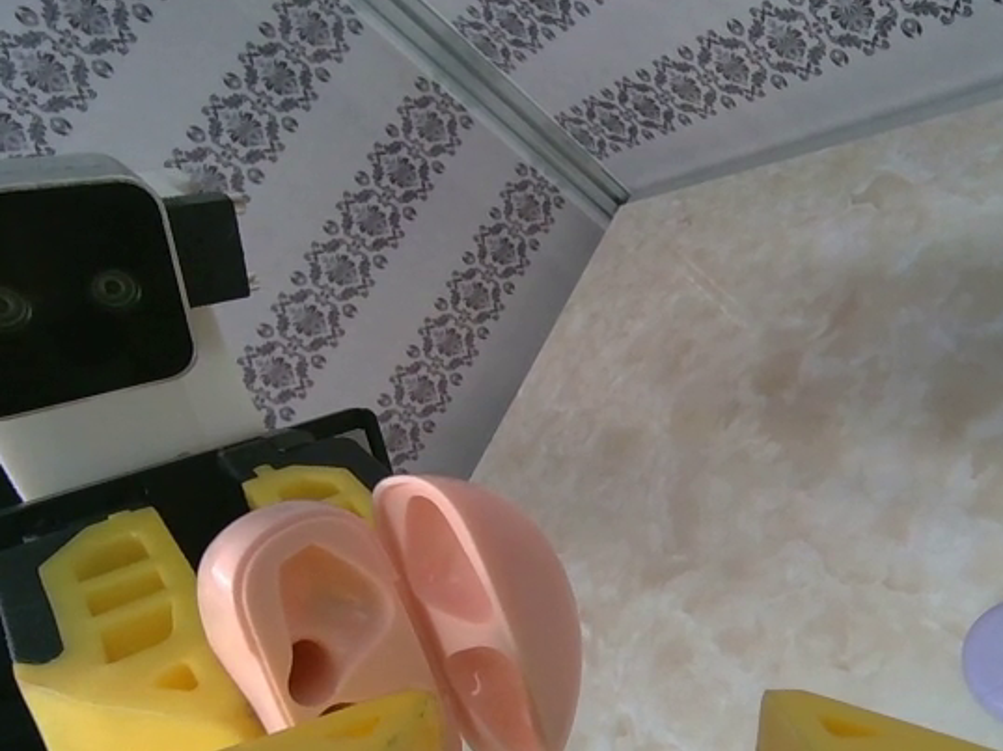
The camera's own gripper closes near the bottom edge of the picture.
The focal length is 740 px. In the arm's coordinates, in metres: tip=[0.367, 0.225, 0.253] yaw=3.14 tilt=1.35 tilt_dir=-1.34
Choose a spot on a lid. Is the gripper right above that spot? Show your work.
Lid: pixel (489, 619)
Where the gripper would land: below the picture
Error right in the picture: about -0.009 m
Error up in the picture: about 0.013 m
Picture right, in the arm's axes = (cos(yaw), sin(yaw)) = (cos(3.14), sin(3.14)) = (-1.000, 0.002)
Picture up, in the arm's axes = (-sin(yaw), cos(yaw)) = (-0.002, -1.000)
Move = error right * picture right + error up * picture up = -0.009 * (-1.000, 0.002) + 0.013 * (-0.002, -1.000) = (0.009, -0.013) m
Target = tip + move = (0.367, 0.225) + (0.009, -0.013) = (0.376, 0.212) m
Length of the move = sqrt(0.009^2 + (-0.013)^2) = 0.016 m
Lined up (within 0.02 m)? 0.016 < 0.02, so yes
